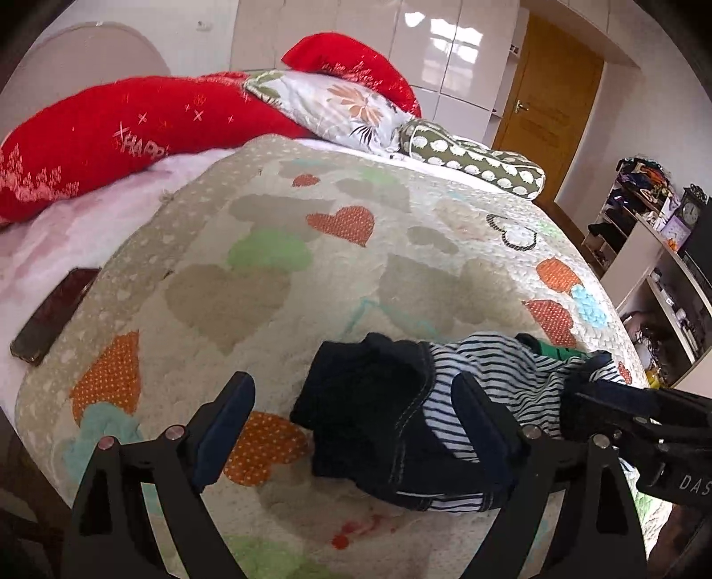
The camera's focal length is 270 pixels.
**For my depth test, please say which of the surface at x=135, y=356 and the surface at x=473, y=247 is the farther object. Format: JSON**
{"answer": "surface at x=473, y=247"}

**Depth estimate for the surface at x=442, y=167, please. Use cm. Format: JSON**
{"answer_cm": 61.0}

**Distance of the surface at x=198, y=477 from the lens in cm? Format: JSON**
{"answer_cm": 5.5}

